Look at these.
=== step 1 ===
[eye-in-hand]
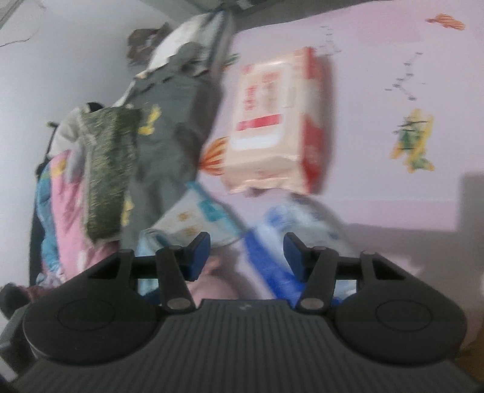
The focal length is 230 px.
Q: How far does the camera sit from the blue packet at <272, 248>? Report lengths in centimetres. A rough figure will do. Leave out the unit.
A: 21
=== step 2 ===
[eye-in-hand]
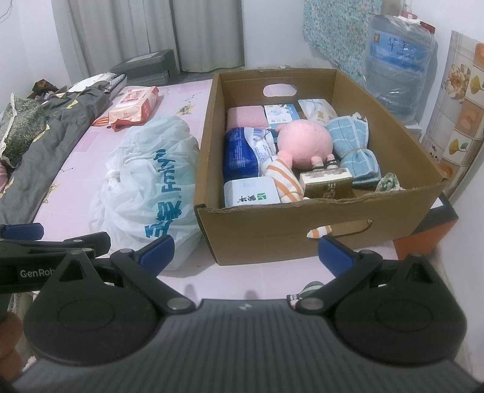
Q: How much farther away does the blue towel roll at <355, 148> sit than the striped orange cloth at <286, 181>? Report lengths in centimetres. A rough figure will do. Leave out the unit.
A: 5
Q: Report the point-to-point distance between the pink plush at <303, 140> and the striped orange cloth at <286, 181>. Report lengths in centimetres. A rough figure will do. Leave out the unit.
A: 7
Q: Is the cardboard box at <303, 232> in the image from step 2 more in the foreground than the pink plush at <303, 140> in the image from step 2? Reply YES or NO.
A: YES.
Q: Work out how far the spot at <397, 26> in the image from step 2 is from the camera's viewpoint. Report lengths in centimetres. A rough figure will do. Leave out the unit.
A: 45
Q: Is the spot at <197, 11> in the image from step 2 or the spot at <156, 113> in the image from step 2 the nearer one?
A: spot at <156, 113> in the image from step 2
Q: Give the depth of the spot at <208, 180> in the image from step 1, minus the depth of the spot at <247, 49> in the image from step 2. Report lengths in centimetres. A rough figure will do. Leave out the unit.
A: -159
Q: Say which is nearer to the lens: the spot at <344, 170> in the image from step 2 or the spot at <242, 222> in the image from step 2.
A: spot at <242, 222> in the image from step 2
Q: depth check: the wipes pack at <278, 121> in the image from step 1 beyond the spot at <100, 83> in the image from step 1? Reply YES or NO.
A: NO.
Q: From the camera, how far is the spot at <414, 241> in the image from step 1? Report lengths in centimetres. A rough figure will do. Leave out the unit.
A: 16
